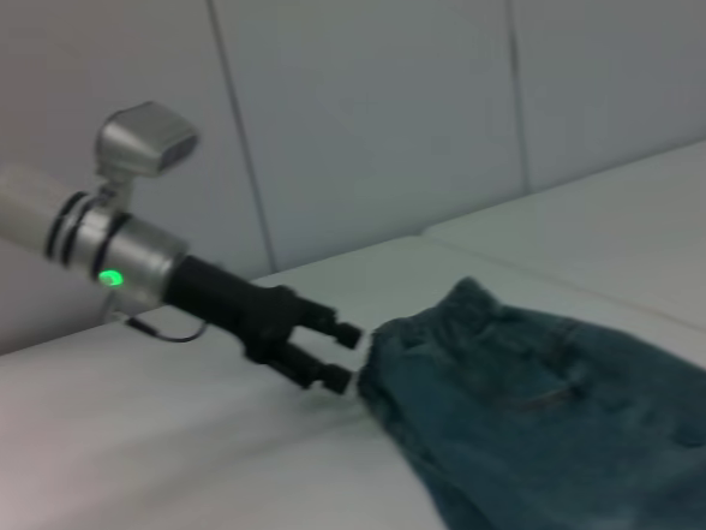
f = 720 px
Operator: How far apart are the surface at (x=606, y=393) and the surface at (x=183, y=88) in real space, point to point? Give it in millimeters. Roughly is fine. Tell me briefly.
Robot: About 549 mm apart.
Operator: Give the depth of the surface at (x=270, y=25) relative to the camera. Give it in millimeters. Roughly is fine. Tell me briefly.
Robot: 819 mm from the camera.
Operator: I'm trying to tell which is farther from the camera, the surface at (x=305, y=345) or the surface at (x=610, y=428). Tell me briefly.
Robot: The surface at (x=305, y=345) lies farther out.
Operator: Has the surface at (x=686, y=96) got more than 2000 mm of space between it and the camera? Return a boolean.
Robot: False
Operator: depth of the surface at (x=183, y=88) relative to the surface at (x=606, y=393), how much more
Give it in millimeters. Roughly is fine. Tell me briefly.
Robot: Looks like 324 mm.
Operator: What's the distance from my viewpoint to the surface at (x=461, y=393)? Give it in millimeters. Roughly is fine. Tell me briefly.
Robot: Somewhere near 501 mm.
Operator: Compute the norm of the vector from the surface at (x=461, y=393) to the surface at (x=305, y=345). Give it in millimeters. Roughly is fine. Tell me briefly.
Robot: approx 204 mm
